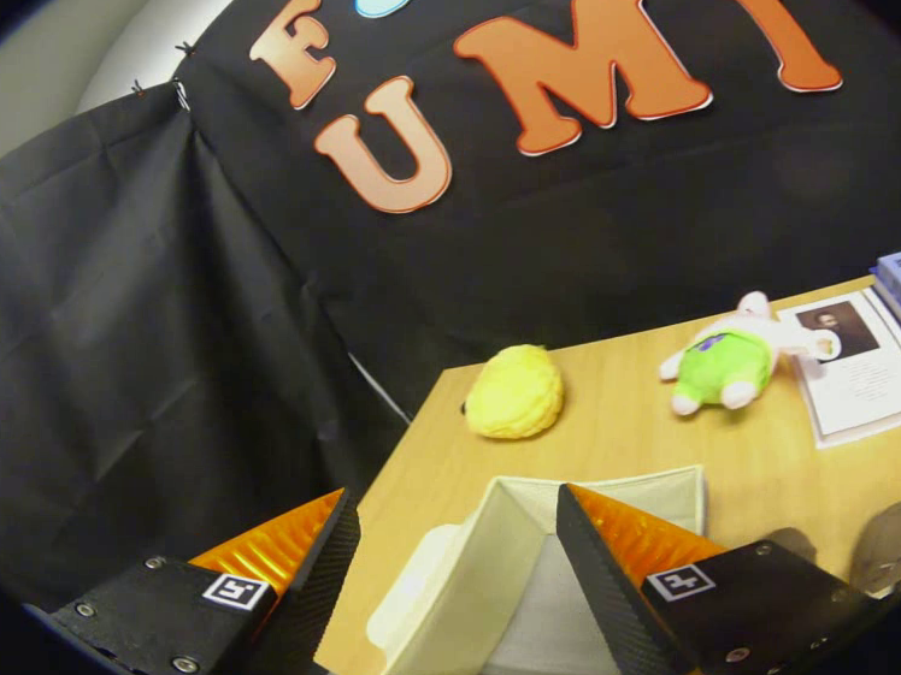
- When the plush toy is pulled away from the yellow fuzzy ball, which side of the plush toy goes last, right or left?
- left
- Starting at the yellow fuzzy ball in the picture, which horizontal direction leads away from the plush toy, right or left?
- left
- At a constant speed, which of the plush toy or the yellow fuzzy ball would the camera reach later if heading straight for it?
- the yellow fuzzy ball
